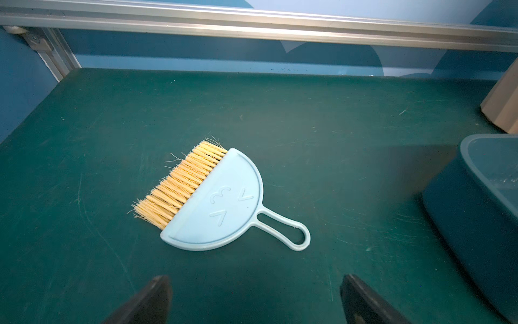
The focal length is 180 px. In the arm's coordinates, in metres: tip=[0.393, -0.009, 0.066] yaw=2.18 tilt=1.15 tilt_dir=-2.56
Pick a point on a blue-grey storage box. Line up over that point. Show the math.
Blue-grey storage box: at (470, 197)
Spot straight below the gripper: (251, 293)
Gap right in the image ~ 0.173 m
Gap up in the image ~ 0.056 m
Image right, in the arm's axes = (cos(yaw), sin(yaw)) = (cos(2.18), sin(2.18)) = (-0.572, 0.820)
Image up, in the arm's axes = (-sin(yaw), cos(yaw)) = (-0.820, -0.572)
Move = gap right * image right + gap up * image up = 0.173 * (-0.572, 0.820) + 0.056 * (-0.820, -0.572) = (-0.145, 0.110) m
Target = tip + move = (0.393, -0.009) + (-0.145, 0.110) = (0.248, 0.101) m
Distance to move = sqrt((-0.145)**2 + 0.110**2) = 0.182 m
Lined up already (within 0.02 m)? 0.182 >= 0.02, so no
